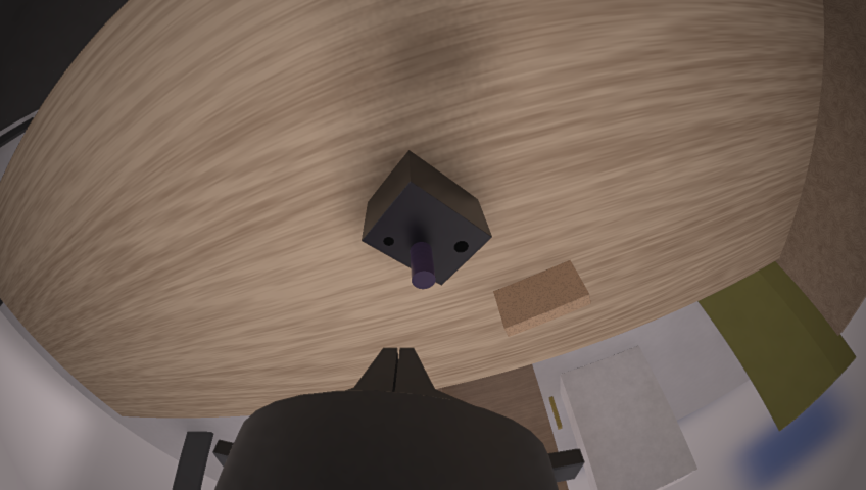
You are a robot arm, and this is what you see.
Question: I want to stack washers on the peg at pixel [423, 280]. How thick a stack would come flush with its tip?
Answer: 3 cm

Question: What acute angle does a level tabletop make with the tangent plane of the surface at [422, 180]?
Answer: 90°

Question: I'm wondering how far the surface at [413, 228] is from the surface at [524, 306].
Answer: 16 cm

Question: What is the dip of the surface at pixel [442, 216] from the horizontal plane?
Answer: 0°

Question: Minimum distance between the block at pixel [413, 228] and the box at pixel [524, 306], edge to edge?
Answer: 9 cm

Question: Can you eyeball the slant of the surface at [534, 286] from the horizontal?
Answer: 90°

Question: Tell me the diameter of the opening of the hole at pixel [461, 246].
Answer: 1 cm

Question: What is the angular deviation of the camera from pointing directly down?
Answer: 37°

